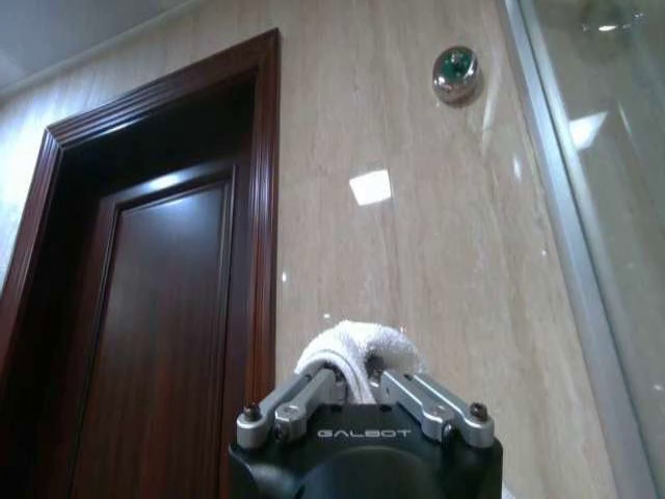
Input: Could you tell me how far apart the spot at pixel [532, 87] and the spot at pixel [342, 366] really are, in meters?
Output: Roughly 0.613 m.
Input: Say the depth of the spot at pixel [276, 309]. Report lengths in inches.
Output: 26.3 in.
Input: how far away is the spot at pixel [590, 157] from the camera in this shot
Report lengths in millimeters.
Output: Approximately 537 mm.
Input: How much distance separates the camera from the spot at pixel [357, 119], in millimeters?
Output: Estimated at 742 mm.
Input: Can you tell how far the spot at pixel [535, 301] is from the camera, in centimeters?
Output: Roughly 53.2 cm.
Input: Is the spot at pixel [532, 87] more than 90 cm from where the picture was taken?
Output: No.
